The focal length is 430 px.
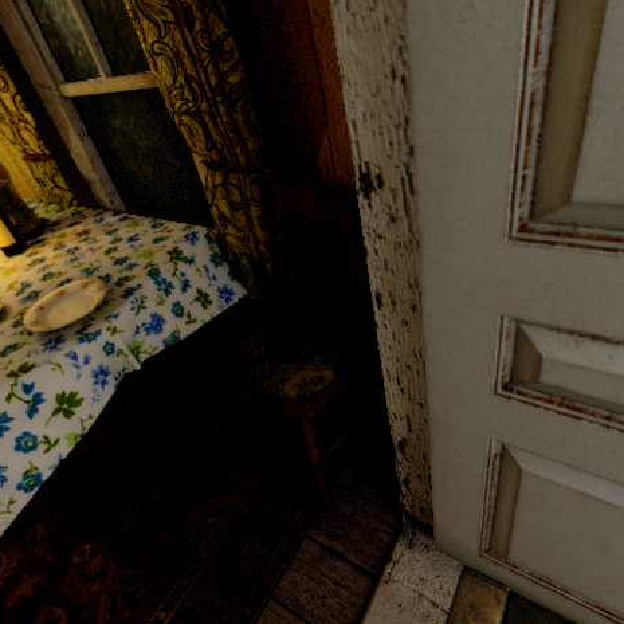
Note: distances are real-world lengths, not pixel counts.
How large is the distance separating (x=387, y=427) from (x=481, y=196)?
1.36 metres

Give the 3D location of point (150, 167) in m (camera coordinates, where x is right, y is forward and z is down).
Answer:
(-0.83, 2.17, -0.75)

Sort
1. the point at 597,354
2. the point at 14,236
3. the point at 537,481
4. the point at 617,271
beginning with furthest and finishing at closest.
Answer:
the point at 14,236 > the point at 537,481 > the point at 597,354 > the point at 617,271

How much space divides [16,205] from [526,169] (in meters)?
2.36

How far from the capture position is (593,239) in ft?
1.98

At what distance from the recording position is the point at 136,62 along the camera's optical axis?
5.80ft

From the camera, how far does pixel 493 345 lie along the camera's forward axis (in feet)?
2.64

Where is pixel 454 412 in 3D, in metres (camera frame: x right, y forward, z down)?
(0.32, 0.99, 0.23)

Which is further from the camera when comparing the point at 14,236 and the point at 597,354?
the point at 14,236

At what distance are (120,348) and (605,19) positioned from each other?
1.50 m

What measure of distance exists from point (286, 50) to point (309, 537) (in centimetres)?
171

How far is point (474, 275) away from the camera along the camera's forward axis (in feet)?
2.39

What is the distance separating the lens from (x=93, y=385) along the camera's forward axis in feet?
4.74

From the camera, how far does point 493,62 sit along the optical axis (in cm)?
52

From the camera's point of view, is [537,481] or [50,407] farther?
[50,407]

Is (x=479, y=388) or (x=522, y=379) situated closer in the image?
(x=522, y=379)

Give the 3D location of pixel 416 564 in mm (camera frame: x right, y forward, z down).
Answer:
(353, 1491, 849)

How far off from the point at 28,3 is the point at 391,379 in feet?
7.58

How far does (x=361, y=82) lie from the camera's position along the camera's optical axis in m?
0.65

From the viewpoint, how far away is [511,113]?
0.54 metres

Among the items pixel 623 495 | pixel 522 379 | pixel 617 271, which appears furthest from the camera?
pixel 623 495

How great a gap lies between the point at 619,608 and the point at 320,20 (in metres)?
1.77

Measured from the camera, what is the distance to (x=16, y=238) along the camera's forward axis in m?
2.03
